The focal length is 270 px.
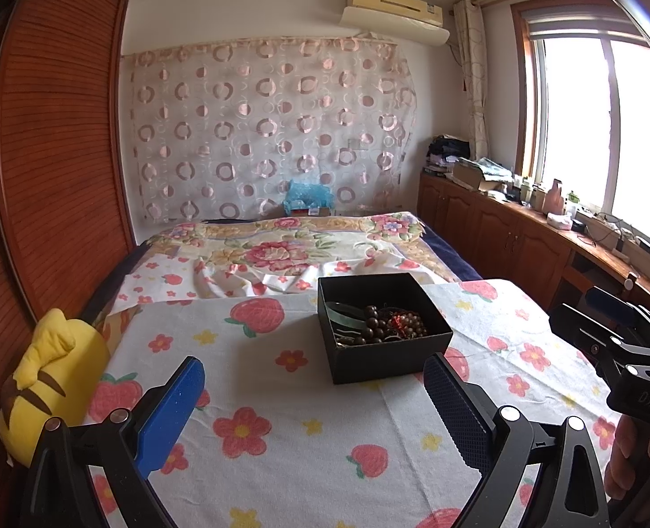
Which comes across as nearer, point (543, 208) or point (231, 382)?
point (231, 382)

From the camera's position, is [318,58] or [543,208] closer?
[543,208]

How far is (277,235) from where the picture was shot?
52.41 inches

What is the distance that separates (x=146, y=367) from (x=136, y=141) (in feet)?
7.02

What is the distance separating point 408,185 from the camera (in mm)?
2239

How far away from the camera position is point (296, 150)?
1977 millimetres

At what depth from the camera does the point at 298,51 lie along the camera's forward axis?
1.59 meters

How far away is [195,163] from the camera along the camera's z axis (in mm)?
1825

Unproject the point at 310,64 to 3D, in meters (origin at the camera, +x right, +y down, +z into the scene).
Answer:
(-0.090, -1.509, 1.660)

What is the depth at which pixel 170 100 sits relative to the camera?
1.55 metres

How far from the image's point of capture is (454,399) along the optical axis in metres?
0.07

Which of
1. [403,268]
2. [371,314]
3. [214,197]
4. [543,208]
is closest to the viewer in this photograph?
[371,314]

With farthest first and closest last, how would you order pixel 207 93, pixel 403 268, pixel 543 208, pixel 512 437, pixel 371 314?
pixel 207 93, pixel 543 208, pixel 403 268, pixel 371 314, pixel 512 437

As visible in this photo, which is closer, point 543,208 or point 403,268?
point 403,268

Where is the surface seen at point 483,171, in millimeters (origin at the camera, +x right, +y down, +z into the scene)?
(1018, -608, 1474)

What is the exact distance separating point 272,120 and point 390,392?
2.03m

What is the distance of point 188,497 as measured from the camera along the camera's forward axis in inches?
5.52

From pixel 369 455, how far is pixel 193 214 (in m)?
2.19

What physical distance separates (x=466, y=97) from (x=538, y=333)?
92.14 inches

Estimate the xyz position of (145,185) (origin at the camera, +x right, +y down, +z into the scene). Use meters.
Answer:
(-1.420, -0.655, 1.787)

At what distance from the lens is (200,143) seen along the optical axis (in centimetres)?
176.7

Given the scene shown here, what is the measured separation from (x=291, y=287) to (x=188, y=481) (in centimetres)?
76.9

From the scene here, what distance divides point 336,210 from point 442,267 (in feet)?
4.16
